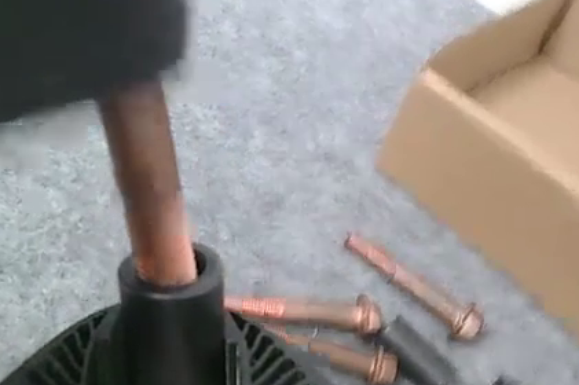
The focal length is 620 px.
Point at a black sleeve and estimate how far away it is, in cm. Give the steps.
Pixel: (173, 351)
Endpoints: (125, 350), (226, 343)
Size in the image = sqrt((226 - 125)^2 + (350 - 343)^2) = 101 px
True size ≈ 2.0 cm
Distance = focal length * true size / size in the image = 620 * 2.0 / 101 = 12.3 cm
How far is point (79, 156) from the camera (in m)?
0.335
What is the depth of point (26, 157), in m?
0.330
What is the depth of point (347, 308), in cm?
28.5
